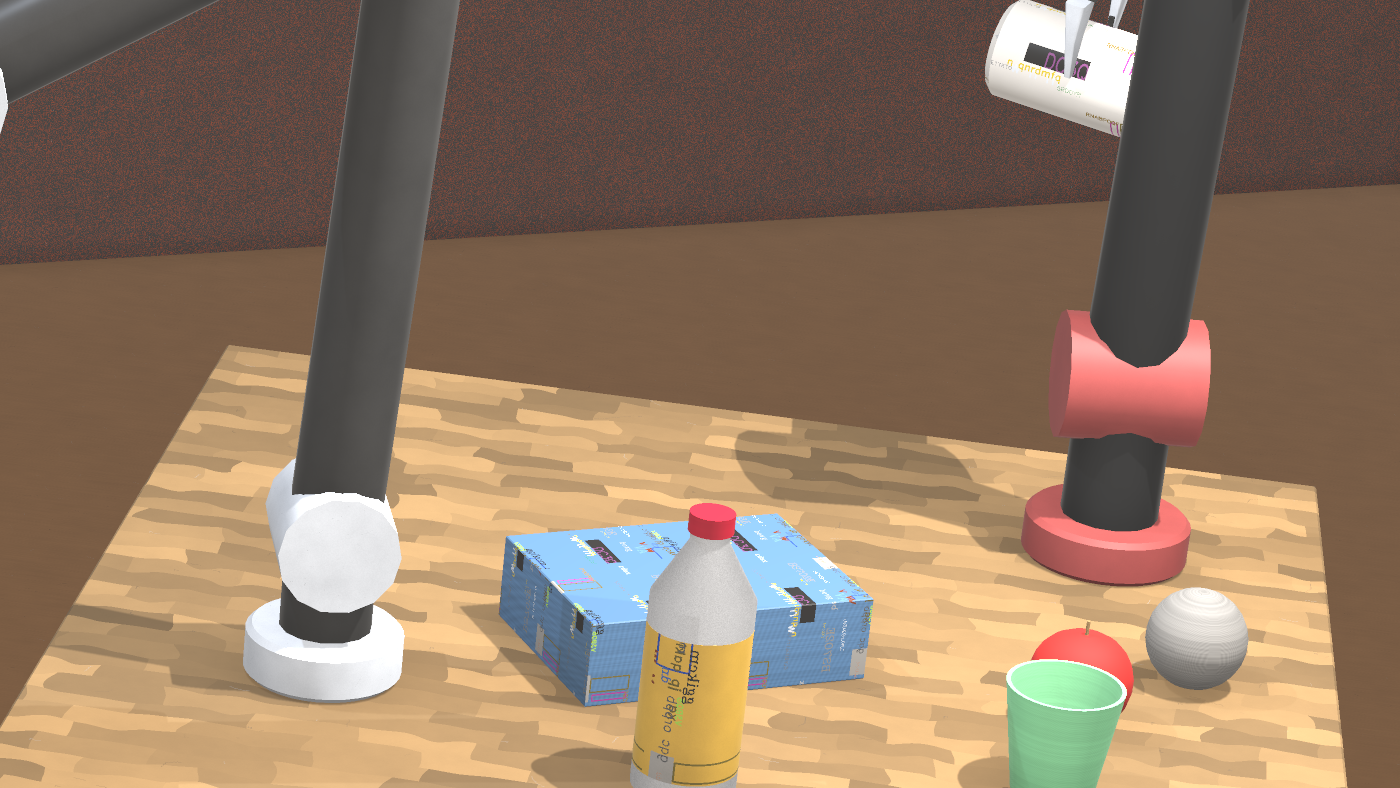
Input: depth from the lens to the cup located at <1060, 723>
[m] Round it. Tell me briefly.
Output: That's 2.8 meters.
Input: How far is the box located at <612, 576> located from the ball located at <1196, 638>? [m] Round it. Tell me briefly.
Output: About 0.4 meters.
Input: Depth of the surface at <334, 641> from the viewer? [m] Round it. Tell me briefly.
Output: It's about 2.9 meters away.
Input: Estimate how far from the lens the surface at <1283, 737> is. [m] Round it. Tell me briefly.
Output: I'd say 3.0 meters.
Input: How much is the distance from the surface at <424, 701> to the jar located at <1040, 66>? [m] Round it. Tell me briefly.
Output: About 0.9 meters, straight-line.
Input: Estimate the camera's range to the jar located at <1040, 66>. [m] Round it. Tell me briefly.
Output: Approximately 3.5 meters.
